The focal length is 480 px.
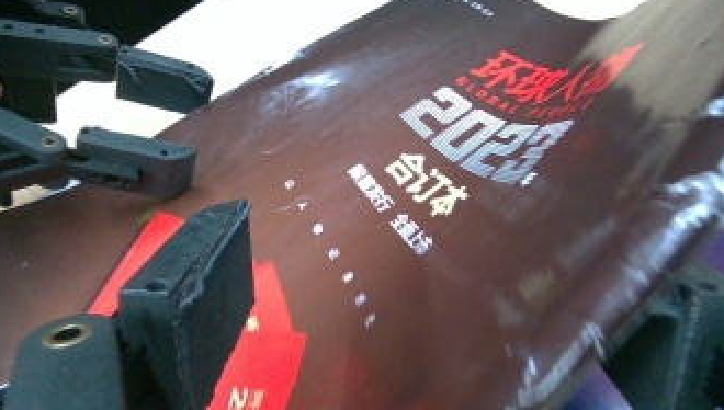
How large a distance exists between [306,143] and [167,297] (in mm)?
131

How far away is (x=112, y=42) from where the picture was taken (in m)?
0.20

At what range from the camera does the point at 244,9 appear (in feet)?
1.10

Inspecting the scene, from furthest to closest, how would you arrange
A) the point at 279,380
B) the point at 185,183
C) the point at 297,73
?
the point at 297,73, the point at 185,183, the point at 279,380

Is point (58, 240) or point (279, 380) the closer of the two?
point (279, 380)

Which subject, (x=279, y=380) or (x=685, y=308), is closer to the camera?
(x=685, y=308)

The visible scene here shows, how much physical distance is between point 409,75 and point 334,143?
4.3 cm

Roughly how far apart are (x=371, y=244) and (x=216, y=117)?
105mm

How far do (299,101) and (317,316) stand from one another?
3.91 inches

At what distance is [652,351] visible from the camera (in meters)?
0.07

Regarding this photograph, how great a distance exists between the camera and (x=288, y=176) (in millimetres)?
181

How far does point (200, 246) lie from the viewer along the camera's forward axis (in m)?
0.07

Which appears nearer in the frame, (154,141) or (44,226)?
(154,141)

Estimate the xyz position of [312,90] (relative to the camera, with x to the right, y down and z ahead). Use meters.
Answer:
(-0.021, -0.049, 0.206)

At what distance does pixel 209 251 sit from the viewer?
75 mm

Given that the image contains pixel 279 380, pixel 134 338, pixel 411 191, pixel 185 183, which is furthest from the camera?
pixel 185 183

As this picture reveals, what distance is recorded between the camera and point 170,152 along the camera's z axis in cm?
17.2

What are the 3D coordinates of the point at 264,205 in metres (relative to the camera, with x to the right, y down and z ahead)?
(-0.036, 0.000, 0.176)

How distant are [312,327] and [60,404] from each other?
0.308 ft

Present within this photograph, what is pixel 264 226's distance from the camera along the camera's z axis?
0.17 meters

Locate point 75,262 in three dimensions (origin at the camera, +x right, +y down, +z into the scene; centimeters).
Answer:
(-11.0, 2.2, 18.3)

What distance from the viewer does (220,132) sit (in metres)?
0.21
